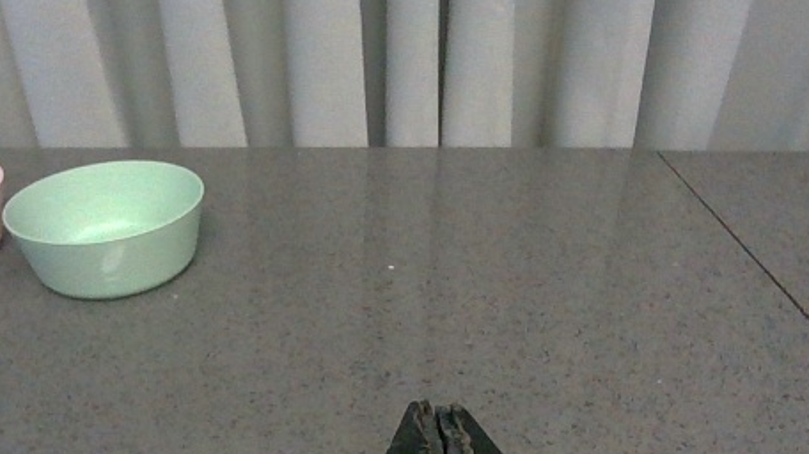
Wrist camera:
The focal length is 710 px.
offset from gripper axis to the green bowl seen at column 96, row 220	left 18.4 cm, then down 14.8 cm
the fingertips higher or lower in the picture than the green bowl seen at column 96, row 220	lower
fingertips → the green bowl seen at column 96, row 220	42.6 cm
